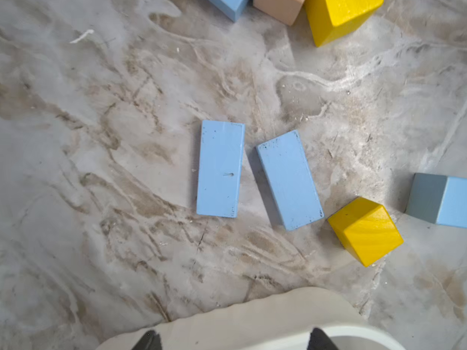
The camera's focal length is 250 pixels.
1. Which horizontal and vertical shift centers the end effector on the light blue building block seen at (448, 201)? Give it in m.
Right 0.135 meters; up 0.013 meters.
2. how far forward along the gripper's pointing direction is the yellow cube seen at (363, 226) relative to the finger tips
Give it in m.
0.075 meters.
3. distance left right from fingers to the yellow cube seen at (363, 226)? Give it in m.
Right 0.083 meters.
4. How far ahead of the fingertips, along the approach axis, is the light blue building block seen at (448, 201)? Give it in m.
0.079 meters.
